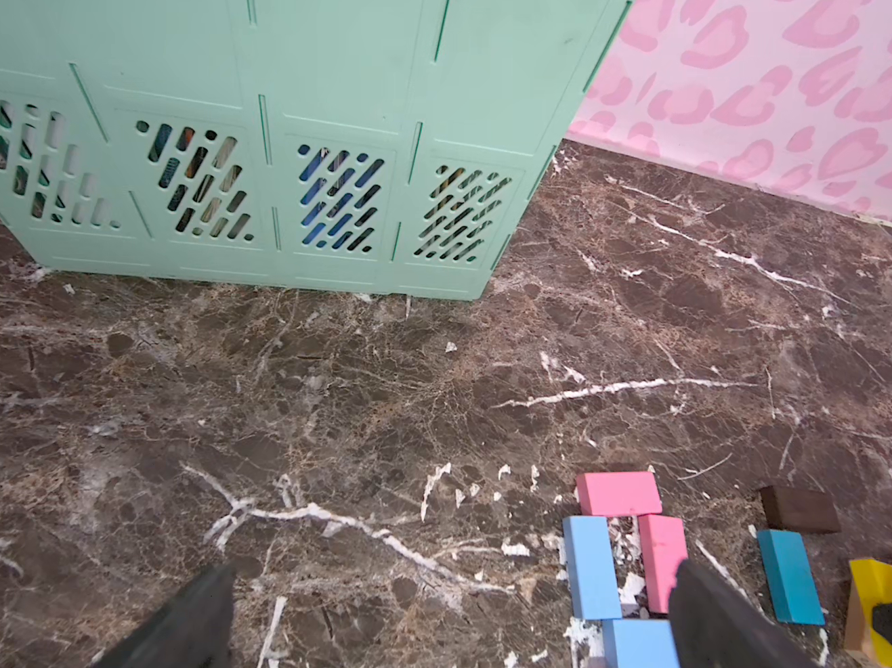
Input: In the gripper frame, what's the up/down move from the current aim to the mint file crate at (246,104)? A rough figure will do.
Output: Just 80 mm up.
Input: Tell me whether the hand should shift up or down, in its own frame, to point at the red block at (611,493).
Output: For pointing at the red block at (611,493), the required vertical shift in gripper coordinates is down.
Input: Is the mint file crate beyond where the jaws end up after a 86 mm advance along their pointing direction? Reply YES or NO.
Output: YES
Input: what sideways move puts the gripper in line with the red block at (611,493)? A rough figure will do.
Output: Roughly 117 mm right for the red block at (611,493).
